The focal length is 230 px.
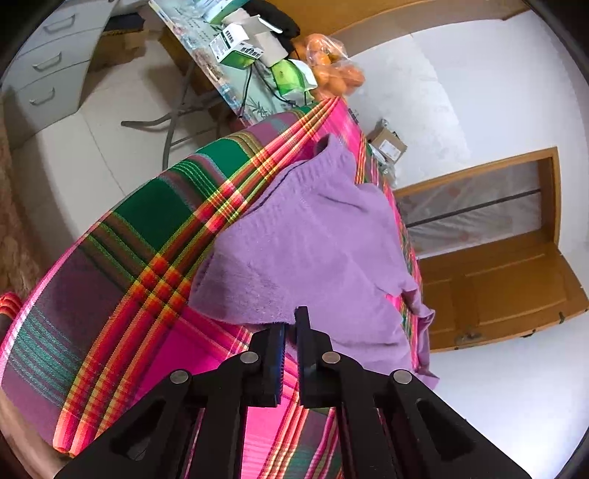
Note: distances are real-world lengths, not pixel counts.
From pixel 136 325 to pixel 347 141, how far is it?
451 mm

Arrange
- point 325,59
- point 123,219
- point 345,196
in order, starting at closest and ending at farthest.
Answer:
point 123,219 → point 345,196 → point 325,59

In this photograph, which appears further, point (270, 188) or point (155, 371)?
point (270, 188)

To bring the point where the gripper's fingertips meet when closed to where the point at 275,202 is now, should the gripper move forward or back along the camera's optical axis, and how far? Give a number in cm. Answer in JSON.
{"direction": "forward", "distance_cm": 3.3}

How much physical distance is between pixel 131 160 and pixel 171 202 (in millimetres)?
841

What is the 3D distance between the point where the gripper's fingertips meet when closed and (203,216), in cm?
8.0

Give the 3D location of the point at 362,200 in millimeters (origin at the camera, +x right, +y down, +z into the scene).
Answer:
(86, -66, 270)

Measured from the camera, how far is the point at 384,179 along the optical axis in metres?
0.604

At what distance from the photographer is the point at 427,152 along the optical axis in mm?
1172

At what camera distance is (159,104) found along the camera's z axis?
2.490 ft

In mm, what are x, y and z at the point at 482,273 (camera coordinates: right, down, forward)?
(1476, 157, 1322)

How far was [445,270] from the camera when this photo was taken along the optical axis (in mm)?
1623

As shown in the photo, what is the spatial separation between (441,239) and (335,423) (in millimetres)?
2063

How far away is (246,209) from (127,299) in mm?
104

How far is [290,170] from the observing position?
18.2cm

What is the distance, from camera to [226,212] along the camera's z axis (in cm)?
14.7

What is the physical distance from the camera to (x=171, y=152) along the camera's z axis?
2.604 feet

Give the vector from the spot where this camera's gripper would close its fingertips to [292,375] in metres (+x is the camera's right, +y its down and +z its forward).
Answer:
(-0.001, 0.061, 0.030)

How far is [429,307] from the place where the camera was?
1.422m

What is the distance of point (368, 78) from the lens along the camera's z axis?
1028mm

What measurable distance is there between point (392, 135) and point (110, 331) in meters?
1.440

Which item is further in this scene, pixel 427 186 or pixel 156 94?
pixel 427 186

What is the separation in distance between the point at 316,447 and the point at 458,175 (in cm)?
162.0

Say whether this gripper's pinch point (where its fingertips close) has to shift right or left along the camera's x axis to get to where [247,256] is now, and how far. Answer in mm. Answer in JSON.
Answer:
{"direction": "left", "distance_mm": 26}

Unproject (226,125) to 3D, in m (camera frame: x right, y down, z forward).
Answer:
(-0.341, -0.651, 0.988)

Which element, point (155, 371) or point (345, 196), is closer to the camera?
point (155, 371)

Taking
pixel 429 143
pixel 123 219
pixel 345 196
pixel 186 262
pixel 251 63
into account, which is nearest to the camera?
pixel 123 219
